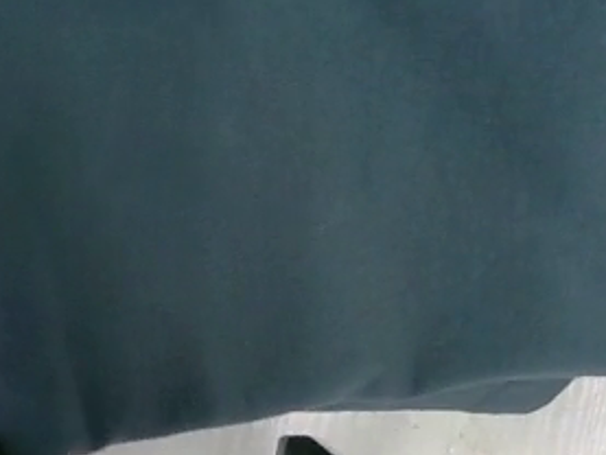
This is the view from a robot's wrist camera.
Find which of the spot at pixel (410, 294) and the spot at pixel (47, 416) lies farther from the camera.
A. the spot at pixel (47, 416) B. the spot at pixel (410, 294)
Answer: B. the spot at pixel (410, 294)
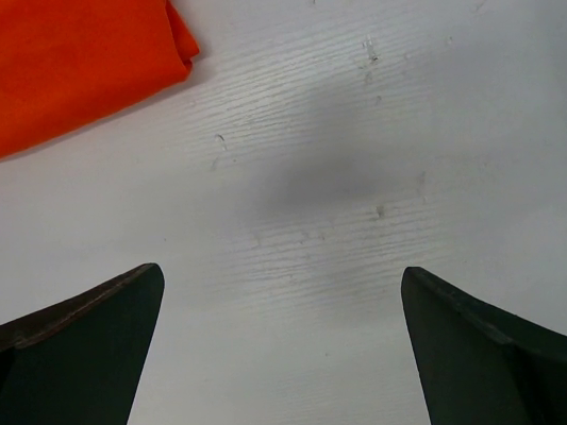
Find which of the spot at pixel (344, 230) and the spot at pixel (467, 398) lies farther from the camera.
A. the spot at pixel (344, 230) B. the spot at pixel (467, 398)
Answer: A. the spot at pixel (344, 230)
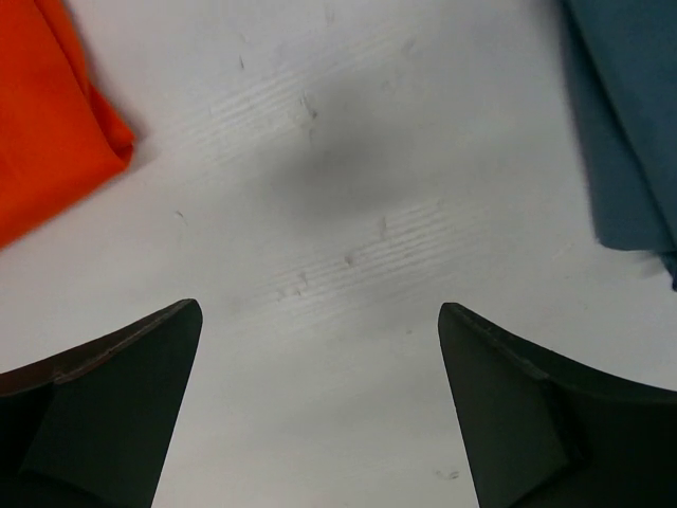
Find which of the spot at pixel (327, 257) and the spot at pixel (61, 441) lies farther from the camera.
A. the spot at pixel (61, 441) B. the spot at pixel (327, 257)
Answer: B. the spot at pixel (327, 257)
